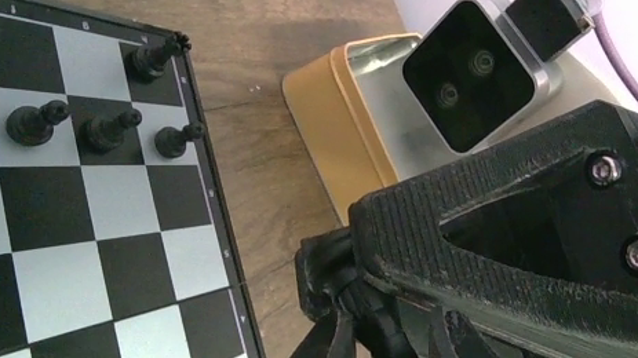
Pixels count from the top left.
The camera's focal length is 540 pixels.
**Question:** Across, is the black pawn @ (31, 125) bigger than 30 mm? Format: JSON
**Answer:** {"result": false}

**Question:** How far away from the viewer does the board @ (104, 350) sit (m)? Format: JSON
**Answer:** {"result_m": 0.202}

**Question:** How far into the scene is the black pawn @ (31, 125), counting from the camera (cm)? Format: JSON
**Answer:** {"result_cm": 19.9}

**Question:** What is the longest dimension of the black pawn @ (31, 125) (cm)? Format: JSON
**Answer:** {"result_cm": 2.3}

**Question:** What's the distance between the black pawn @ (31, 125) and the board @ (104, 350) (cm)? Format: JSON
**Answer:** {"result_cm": 8.9}

